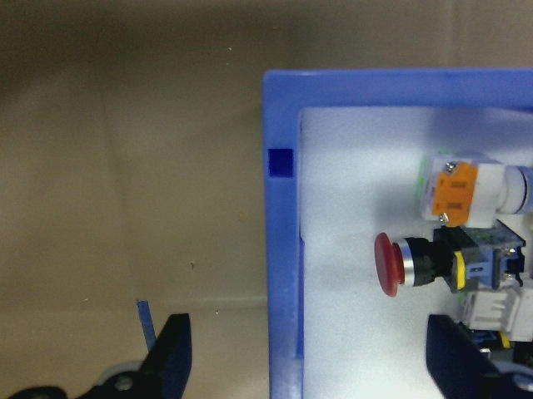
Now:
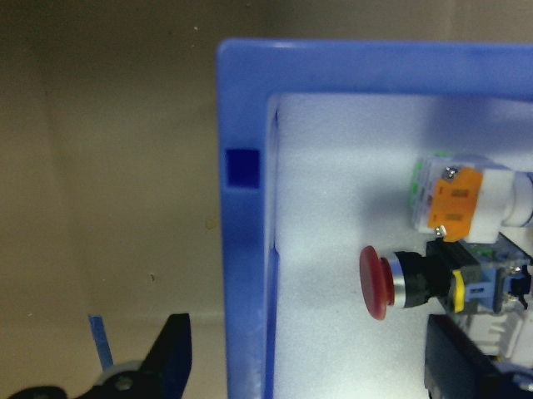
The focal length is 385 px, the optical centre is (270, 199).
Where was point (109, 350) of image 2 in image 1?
[154, 331]
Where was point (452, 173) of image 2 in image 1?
[451, 167]
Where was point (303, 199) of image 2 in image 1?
[324, 194]
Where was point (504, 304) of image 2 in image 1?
[502, 282]
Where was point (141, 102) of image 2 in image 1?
[183, 113]
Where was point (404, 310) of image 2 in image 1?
[414, 290]
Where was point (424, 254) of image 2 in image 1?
[431, 240]
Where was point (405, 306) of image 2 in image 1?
[415, 284]
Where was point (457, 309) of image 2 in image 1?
[460, 286]
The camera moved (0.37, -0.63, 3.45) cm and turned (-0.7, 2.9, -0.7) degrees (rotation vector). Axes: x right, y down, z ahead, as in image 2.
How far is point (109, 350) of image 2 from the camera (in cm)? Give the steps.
In image 1: (154, 331)
Lens distortion: small
Corrected for the turn = (154, 331) rotated by (0.7, -2.9, 0.7) degrees = (131, 326)
Parallax in y = 326 - 350 = -24 px
Pixels from centre = 326 - 199 = 127 px
Depth = (focal length * move down - pixels from centre * move ahead) / parallax = (385 * (-0.63) - 127 * 3.45) / (-24) = (-242.55 - 438.15) / (-24) = -680.7 / (-24) = 28.4 cm
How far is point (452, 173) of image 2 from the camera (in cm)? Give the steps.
In image 1: (451, 167)
Lens distortion: small
Corrected for the turn = (451, 167) rotated by (0.7, -2.9, 0.7) degrees = (428, 165)
Parallax in x = 428 - 452 = -24 px
Pixels from centre = 428 - 270 = 158 px
Depth = (focal length * move right - pixels from centre * move ahead) / parallax = (385 * 0.37 - 158 * 3.45) / (-24) = (142.45 - 545.1) / (-24) = -402.65 / (-24) = 16.8 cm
